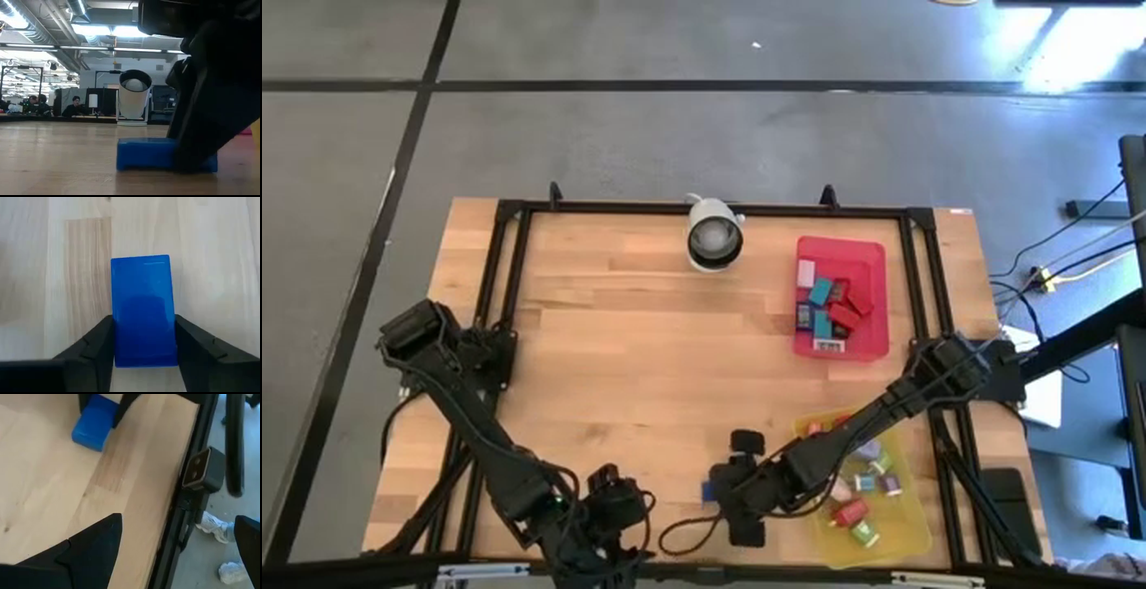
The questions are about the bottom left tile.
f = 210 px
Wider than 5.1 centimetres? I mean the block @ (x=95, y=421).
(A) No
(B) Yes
A

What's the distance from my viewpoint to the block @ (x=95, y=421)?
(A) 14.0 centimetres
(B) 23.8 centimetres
B

